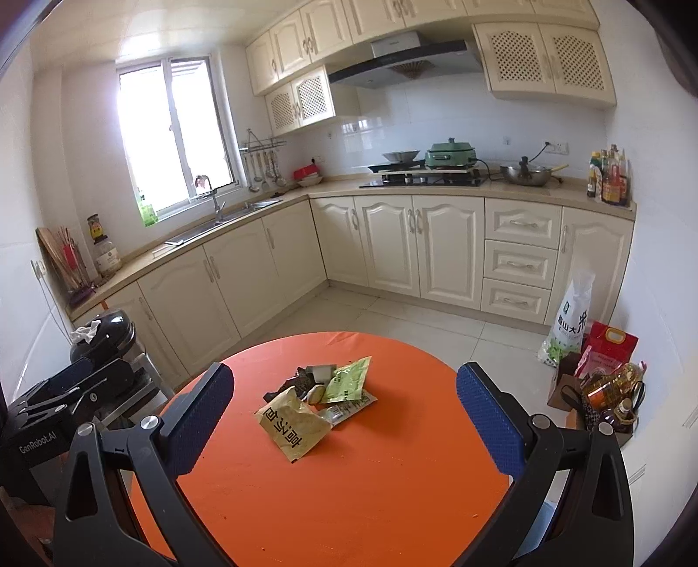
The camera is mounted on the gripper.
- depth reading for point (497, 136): 1.36 meters
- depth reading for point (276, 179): 2.36 meters
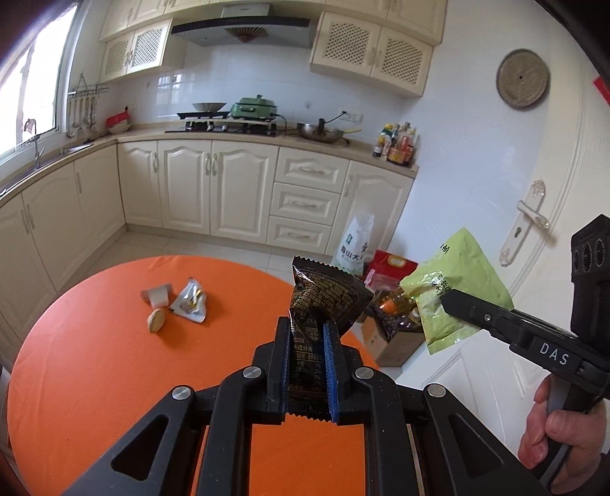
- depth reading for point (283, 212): 1.49 meters
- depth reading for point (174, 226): 1.57 meters
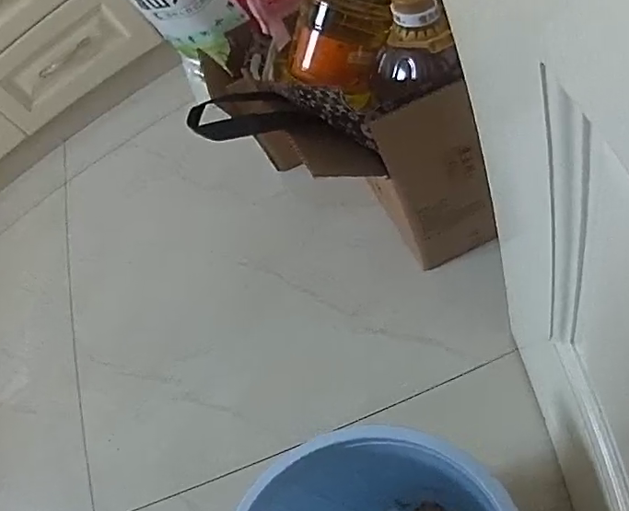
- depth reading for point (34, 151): 1.34 meters
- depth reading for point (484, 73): 0.31 meters
